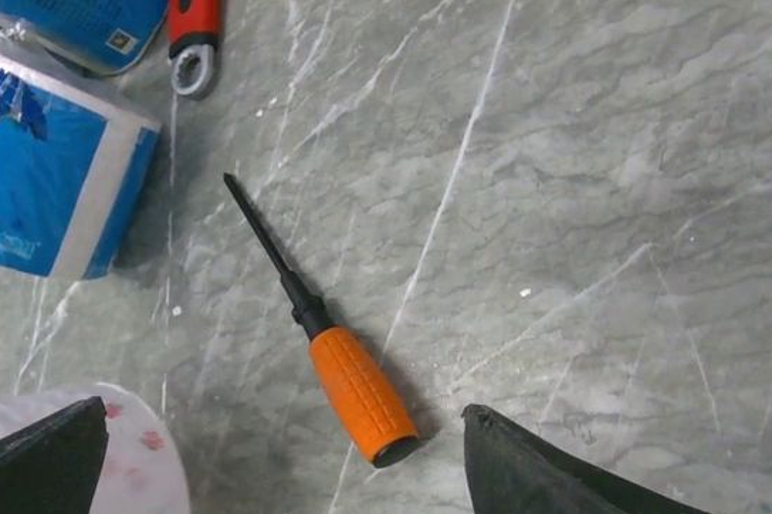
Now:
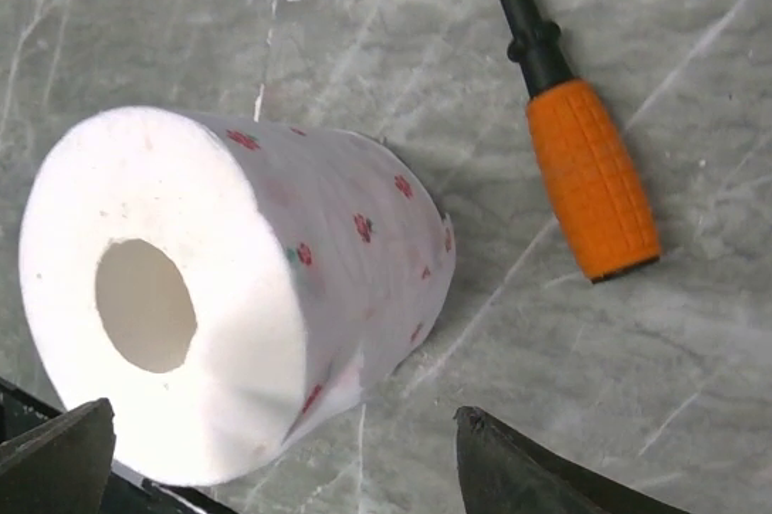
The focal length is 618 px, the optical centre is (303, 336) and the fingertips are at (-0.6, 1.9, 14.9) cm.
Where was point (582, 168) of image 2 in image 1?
[340, 383]
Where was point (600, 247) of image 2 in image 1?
[363, 437]
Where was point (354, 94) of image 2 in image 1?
[220, 367]
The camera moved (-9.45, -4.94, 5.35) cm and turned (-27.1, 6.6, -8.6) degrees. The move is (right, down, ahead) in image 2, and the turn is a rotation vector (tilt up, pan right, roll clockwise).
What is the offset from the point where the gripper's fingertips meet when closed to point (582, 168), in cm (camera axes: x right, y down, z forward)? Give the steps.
In image 1: (340, 383)
Lens distortion: small
With the camera's turn undone = (340, 383) rotated by (27.1, -6.6, 8.6) degrees = (283, 78)
Shift in x = 283 - 582 = -299 px
Pixels from centre = 283 - 303 = -20 px
Depth = (focal length * move right - pixels from centre * move ahead) / shift = (618 * (-9.45) - (-20) * 5.35) / (-299) = (-5840.1 - (-107)) / (-299) = -5733.1 / (-299) = 19.2 cm
Right of the camera = (x - centre x) * depth / focal length = (582 - 303) * 19.2 / 618 = 8.7 cm
Down from the camera = (y - centre y) * depth / focal length = (168 - 336) * 19.2 / 618 = -5.2 cm
From the fingertips = (right, down, depth) - fingertips = (8.7, -5.2, 19.2) - (-0.6, 1.9, 14.9) = (9.3, -7.1, 4.3) cm
Is that point where the fingertips would close? no
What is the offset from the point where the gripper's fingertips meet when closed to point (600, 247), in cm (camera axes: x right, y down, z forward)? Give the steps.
In image 1: (363, 437)
Lens distortion: small
With the camera's turn undone = (363, 437) rotated by (27.1, -6.6, 8.6) degrees = (298, 141)
Shift in x = 298 - 600 = -302 px
Pixels from centre = 298 - 303 = -5 px
Depth = (focal length * move right - pixels from centre * move ahead) / shift = (618 * (-9.45) - (-5) * 5.35) / (-302) = (-5840.1 - (-26.75)) / (-302) = -5813.35 / (-302) = 19.2 cm
Right of the camera = (x - centre x) * depth / focal length = (600 - 303) * 19.2 / 618 = 9.2 cm
Down from the camera = (y - centre y) * depth / focal length = (247 - 336) * 19.2 / 618 = -2.8 cm
From the fingertips = (right, down, depth) - fingertips = (9.2, -2.8, 19.2) - (-0.6, 1.9, 14.9) = (9.8, -4.7, 4.3) cm
Is that point where the fingertips would close? no
